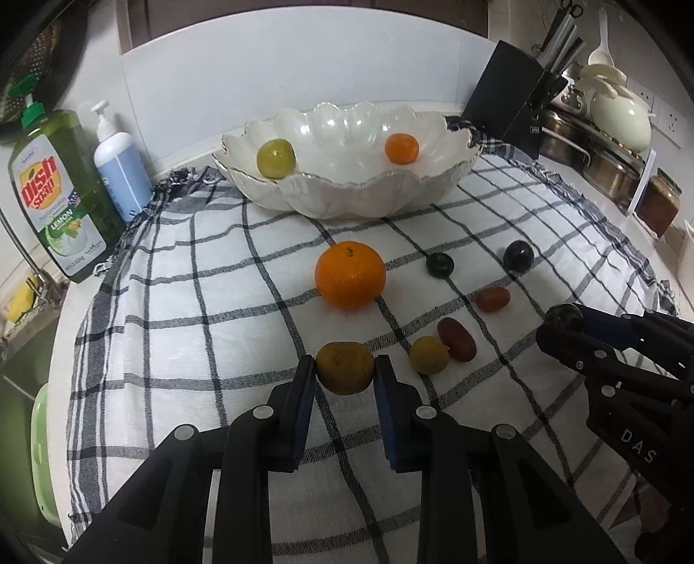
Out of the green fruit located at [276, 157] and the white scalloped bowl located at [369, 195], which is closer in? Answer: The white scalloped bowl.
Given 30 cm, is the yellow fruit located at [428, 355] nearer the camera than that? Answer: Yes.
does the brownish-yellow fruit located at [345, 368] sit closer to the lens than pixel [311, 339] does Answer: Yes.
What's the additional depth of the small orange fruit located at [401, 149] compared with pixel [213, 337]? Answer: 12.0 cm.
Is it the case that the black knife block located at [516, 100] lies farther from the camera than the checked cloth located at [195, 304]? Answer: Yes.
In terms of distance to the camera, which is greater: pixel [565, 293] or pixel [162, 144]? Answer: Pixel [162, 144].
